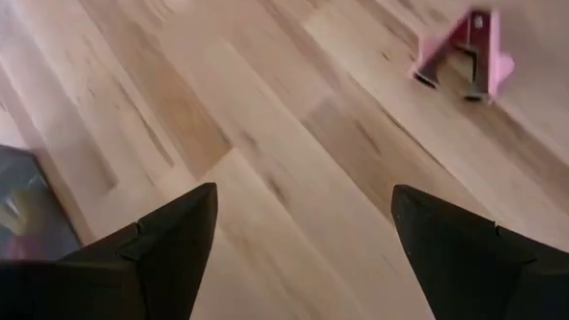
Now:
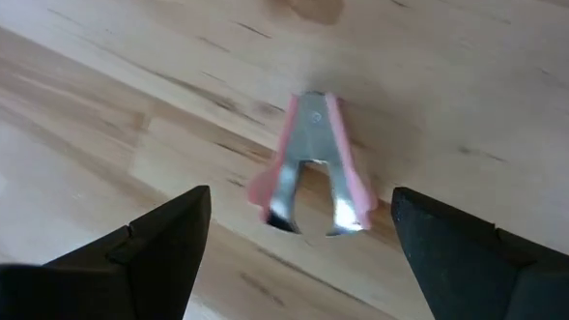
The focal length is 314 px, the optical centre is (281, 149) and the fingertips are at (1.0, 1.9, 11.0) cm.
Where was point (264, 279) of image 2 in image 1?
[373, 131]
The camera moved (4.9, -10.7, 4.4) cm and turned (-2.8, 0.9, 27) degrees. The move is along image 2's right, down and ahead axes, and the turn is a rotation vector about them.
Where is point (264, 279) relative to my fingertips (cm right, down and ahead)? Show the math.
Same point in image 1: (373, 131)
Lens distortion: small
With the camera's turn undone = (373, 131) rotated by (2.8, -0.9, -27) degrees = (347, 77)
Disparity in y = 77 - 279 = -202 px
Pixels from centre = 77 - 149 = -72 px
Depth = (focal length * move down - pixels from centre * move ahead) / disparity = (314 * (-10.7) - (-72) * 4.4) / (-202) = (-3359.8 - (-316.8)) / (-202) = -3043 / (-202) = 15.1 cm
Right of the camera = (x - centre x) * depth / focal length = (264 - 281) * 15.1 / 314 = -0.8 cm
Down from the camera = (y - centre y) * depth / focal length = (279 - 149) * 15.1 / 314 = 6.3 cm
Offset = (right, down, depth) - fingertips = (-0.8, 6.3, 15.1) - (1.0, 1.9, 11.0) = (-1.8, 4.4, 4.1) cm
Would closing now pinch that exact spot? no
